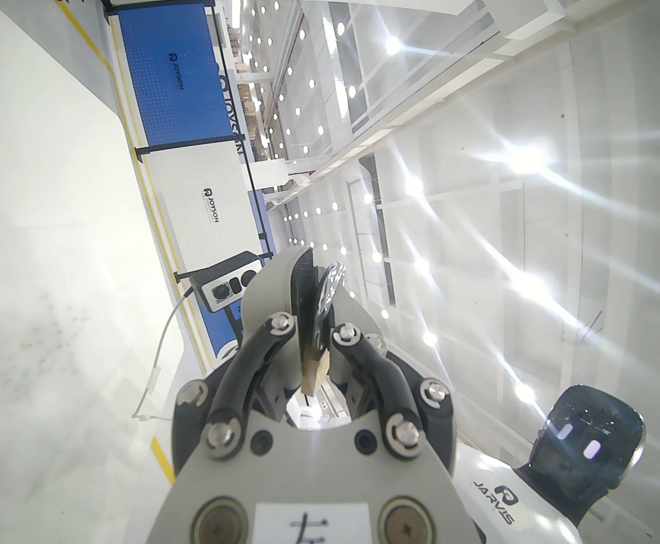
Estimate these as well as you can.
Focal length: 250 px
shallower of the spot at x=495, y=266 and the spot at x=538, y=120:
The spot at x=538, y=120.
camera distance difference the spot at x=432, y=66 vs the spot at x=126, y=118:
276 cm.
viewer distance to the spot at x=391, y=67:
589 cm.
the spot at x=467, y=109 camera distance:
529 cm.
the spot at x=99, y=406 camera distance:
28 cm.
